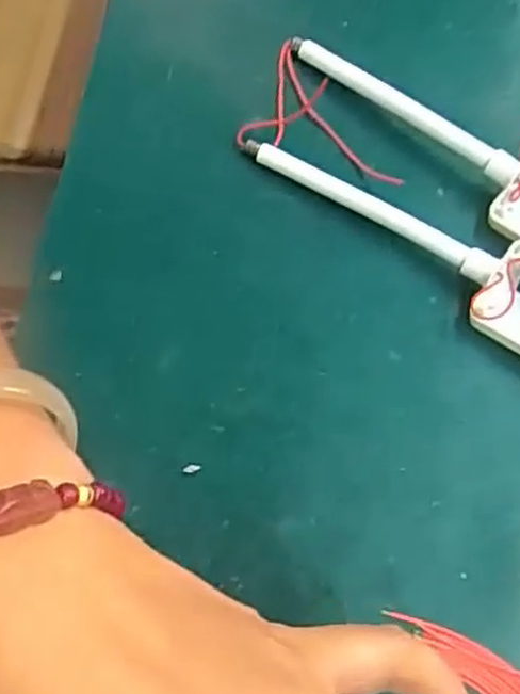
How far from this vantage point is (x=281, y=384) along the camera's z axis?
0.964 ft

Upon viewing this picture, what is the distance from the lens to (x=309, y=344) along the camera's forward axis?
0.297m

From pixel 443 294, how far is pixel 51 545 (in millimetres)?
183

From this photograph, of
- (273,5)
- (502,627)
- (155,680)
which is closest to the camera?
(155,680)

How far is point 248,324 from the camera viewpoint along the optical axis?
30.0 cm

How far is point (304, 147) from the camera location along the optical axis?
0.315 meters

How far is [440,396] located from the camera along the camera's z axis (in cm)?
29.0

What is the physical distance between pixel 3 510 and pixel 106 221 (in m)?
0.165

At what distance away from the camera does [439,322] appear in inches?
11.78

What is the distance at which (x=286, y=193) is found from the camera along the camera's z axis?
0.316 m

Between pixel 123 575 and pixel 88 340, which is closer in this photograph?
pixel 123 575

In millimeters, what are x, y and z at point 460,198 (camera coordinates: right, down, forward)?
(81, -59, 312)

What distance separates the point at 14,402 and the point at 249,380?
110 millimetres

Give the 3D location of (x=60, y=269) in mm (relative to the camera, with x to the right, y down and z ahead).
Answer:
(-77, -30, 304)

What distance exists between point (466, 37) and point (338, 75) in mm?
66

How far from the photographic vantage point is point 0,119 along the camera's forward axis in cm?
57.8

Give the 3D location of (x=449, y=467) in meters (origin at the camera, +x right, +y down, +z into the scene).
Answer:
(0.069, 0.044, 0.282)

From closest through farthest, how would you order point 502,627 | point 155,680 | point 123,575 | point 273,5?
point 155,680, point 123,575, point 502,627, point 273,5

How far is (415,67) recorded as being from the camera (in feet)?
1.111

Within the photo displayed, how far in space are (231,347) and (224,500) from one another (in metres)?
0.058

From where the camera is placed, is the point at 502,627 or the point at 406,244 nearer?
the point at 502,627

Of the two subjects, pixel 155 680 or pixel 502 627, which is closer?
pixel 155 680

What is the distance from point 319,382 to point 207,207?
3.33 inches
